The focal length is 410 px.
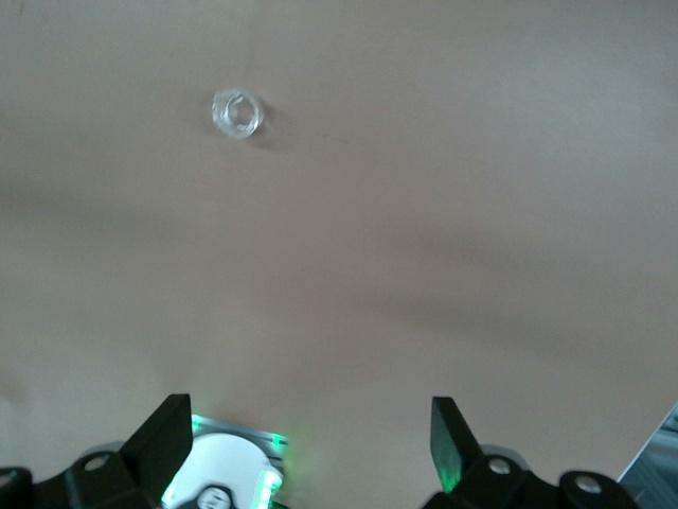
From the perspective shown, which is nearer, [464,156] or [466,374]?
[464,156]

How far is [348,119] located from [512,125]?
199 mm

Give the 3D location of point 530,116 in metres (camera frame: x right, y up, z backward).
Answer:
(0.227, 0.169, -0.491)

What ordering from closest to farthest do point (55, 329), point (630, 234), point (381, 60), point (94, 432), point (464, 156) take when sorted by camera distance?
point (381, 60) < point (464, 156) < point (630, 234) < point (55, 329) < point (94, 432)

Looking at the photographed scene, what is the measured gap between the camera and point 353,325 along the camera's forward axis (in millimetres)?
594

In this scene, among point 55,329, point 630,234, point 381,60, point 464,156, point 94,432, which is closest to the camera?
point 381,60

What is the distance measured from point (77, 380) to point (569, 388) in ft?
2.504

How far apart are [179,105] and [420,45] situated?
289mm

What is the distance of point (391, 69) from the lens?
47.2cm

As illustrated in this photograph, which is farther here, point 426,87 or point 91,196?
point 91,196

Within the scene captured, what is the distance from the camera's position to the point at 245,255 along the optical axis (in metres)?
0.555

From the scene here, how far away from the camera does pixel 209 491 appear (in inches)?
23.38

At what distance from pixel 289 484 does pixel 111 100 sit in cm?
65.0

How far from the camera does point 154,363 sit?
618 mm

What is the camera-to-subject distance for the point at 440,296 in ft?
1.892

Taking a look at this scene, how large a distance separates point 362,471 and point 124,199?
0.569 m

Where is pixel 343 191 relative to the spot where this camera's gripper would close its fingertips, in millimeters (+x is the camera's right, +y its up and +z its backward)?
(13, 142, -360)

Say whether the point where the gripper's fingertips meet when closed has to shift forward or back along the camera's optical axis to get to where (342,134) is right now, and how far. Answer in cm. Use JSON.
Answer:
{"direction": "forward", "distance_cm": 33.4}

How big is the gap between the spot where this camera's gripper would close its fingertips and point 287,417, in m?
0.536

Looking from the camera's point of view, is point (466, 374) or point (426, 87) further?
point (466, 374)

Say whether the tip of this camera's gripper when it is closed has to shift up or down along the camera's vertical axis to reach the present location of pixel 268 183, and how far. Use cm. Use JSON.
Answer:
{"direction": "up", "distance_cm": 15.1}

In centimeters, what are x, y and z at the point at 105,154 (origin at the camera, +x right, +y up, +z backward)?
(-29.4, 12.7, -50.6)

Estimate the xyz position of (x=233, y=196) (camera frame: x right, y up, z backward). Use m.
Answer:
(-0.139, 0.077, -0.526)

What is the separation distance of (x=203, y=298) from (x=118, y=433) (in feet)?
0.987

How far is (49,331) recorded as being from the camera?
0.598 m

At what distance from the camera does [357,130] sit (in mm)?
497

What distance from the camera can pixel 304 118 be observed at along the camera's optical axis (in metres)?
0.491
